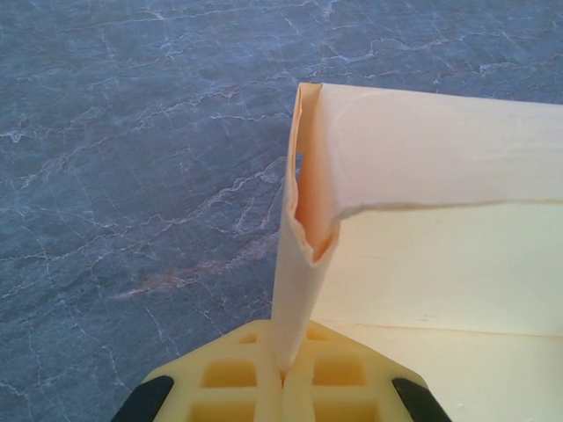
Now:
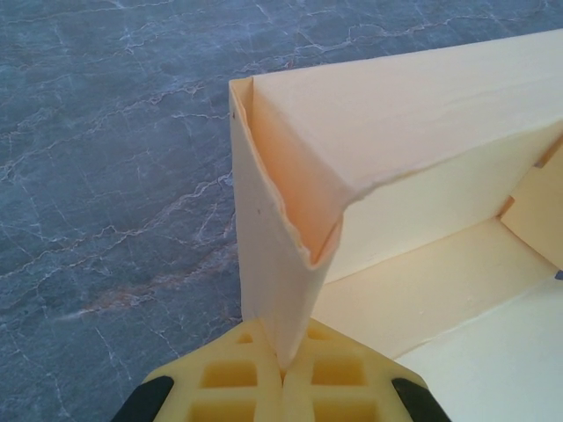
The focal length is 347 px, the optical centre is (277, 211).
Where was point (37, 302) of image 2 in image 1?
[92, 282]
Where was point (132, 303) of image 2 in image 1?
[178, 285]
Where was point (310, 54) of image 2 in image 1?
[336, 64]
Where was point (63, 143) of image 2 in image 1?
[112, 139]
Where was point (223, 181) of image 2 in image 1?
[259, 177]
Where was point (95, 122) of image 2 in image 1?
[140, 121]
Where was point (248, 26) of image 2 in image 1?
[278, 38]
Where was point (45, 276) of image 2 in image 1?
[98, 258]
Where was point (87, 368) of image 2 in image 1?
[139, 343]
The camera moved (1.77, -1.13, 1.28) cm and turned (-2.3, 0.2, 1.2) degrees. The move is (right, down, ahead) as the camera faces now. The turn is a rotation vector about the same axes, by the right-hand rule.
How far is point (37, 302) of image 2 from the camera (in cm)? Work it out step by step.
Same point in image 1: (92, 282)
Lens distortion: small
With the camera's turn undone = (92, 282) rotated by (2.3, -0.2, -1.2) degrees = (93, 272)
Disparity in x = 93 − 37 = 56 px
Pixels from centre = 93 − 277 = -184 px
Depth = (focal length × move right − pixels from centre × move ahead) / disparity = (347 × 1.77 − (-184) × 1.28) / 56 = (614.19 − (-235.52)) / 56 = 849.71 / 56 = 15.2 cm
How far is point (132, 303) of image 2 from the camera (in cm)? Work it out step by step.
Same point in image 1: (178, 285)
Lens distortion: small
With the camera's turn undone = (178, 285) rotated by (2.3, -0.2, -1.2) degrees = (179, 273)
Disparity in x = 179 − 132 = 47 px
Pixels from centre = 179 − 277 = -98 px
Depth = (focal length × move right − pixels from centre × move ahead) / disparity = (347 × 1.77 − (-98) × 1.28) / 47 = (614.19 − (-125.44)) / 47 = 739.63 / 47 = 15.7 cm
